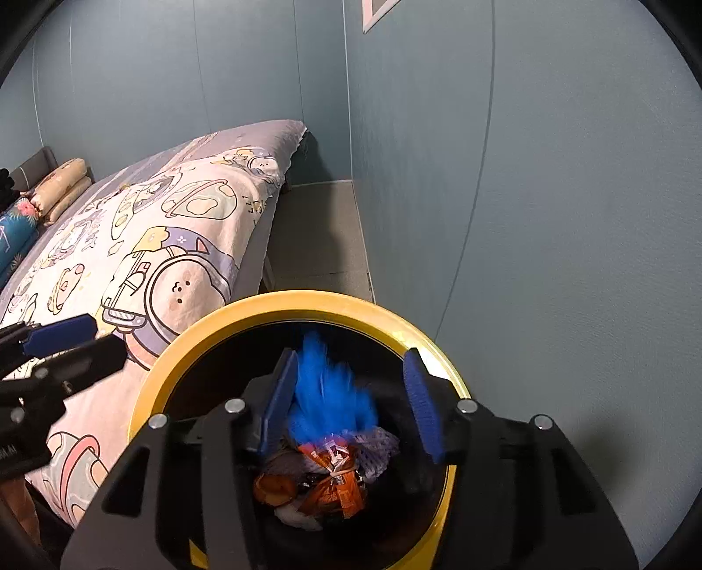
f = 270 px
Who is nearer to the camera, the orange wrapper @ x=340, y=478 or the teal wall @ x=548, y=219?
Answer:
The teal wall
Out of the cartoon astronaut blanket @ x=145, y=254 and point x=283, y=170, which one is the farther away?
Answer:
Point x=283, y=170
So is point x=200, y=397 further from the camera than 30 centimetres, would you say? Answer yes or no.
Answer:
No
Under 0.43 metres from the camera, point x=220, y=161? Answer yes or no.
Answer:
No
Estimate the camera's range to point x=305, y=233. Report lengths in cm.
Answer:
Around 127.5 centimetres
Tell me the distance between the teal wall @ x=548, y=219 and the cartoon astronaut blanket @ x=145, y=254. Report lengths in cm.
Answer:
Around 48.8 centimetres
